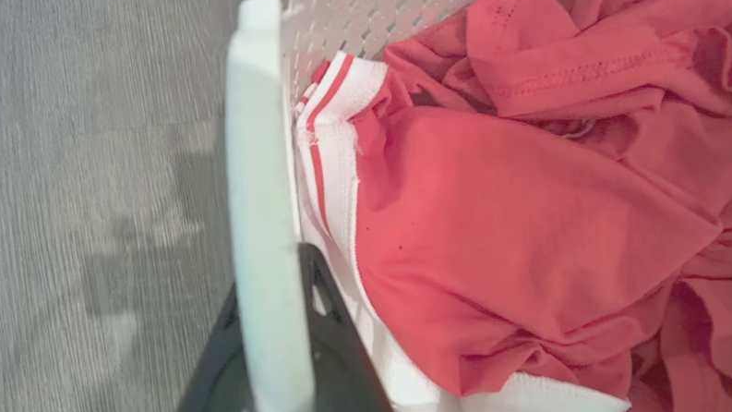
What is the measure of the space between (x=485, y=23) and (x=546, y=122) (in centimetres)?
4.8

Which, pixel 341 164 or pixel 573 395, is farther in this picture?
pixel 573 395

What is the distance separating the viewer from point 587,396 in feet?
0.646

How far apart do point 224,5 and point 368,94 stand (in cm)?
23.1

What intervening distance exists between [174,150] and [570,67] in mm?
272

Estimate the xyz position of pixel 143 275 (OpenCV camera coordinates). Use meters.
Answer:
(-0.170, 0.054, 0.327)

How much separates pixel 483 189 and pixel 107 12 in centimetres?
31.6

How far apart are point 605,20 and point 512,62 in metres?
0.042

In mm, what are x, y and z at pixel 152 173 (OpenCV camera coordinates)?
(-164, -25, 330)

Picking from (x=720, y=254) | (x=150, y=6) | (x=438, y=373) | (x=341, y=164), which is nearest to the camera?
(x=341, y=164)

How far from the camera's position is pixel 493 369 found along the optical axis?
0.194 metres

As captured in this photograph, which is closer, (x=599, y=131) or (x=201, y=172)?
(x=599, y=131)

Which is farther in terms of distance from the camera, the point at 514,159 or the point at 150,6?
the point at 150,6

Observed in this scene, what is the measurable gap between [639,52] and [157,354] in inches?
13.60

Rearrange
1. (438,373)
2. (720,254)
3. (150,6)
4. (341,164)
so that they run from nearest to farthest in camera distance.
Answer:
(341,164) → (438,373) → (720,254) → (150,6)

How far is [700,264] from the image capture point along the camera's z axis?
0.225 meters

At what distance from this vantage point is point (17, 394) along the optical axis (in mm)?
301

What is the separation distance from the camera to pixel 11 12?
304 mm

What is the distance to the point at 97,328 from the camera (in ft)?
1.041

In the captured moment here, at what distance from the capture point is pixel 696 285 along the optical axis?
8.51 inches

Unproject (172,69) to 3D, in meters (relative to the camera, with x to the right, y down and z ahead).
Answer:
(-0.151, -0.107, 0.335)

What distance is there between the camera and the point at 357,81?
0.178 meters

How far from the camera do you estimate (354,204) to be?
16.9cm
